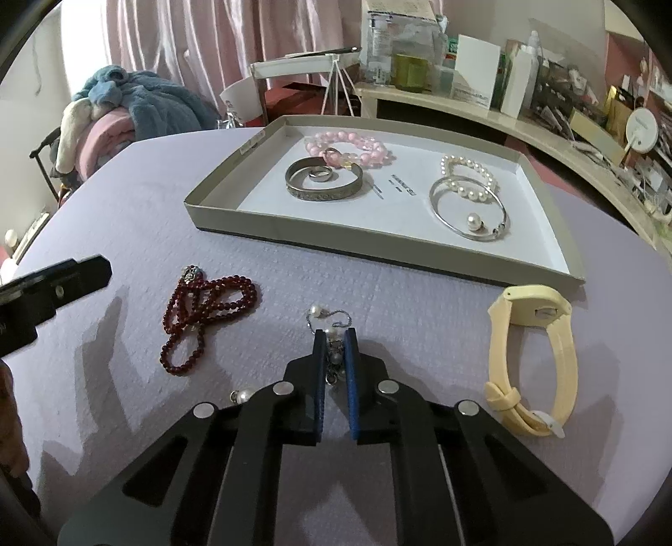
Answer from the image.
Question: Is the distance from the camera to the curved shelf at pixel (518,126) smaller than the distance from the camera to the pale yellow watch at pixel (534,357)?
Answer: nope

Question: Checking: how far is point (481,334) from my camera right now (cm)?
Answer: 12.7 centimeters

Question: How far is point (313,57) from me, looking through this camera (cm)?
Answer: 41.3 centimeters

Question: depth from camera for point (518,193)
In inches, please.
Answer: 8.3 inches

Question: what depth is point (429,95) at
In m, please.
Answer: 0.487 meters

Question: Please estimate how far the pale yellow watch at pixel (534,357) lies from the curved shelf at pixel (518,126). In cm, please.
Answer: 60.0 centimeters

